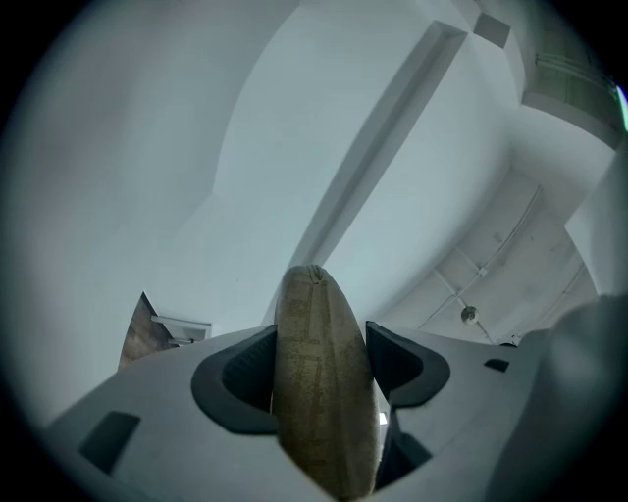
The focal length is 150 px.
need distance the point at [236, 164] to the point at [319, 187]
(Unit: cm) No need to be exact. I'd say 47 centimeters.
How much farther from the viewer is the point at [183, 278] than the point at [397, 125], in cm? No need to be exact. It's 33 centimeters farther away.
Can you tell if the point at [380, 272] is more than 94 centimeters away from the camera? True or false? True.
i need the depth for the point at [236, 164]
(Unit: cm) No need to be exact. Estimated at 62 centimeters.
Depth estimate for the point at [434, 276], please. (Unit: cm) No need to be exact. That's 175 centimeters.
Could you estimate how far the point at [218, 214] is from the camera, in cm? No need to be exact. I'd estimate 75 centimeters.
